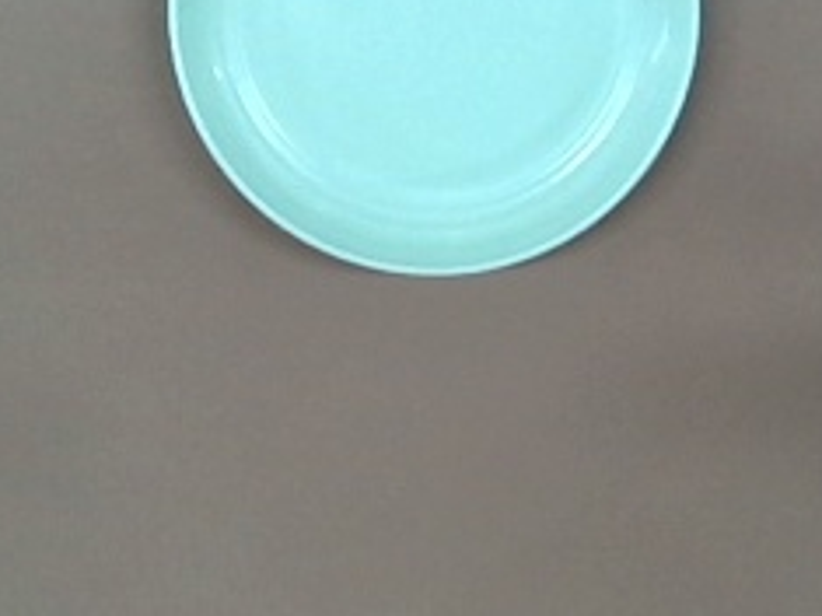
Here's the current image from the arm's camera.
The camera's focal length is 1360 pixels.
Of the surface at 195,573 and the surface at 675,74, the surface at 195,573 is lower.
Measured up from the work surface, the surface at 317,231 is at 19 mm.
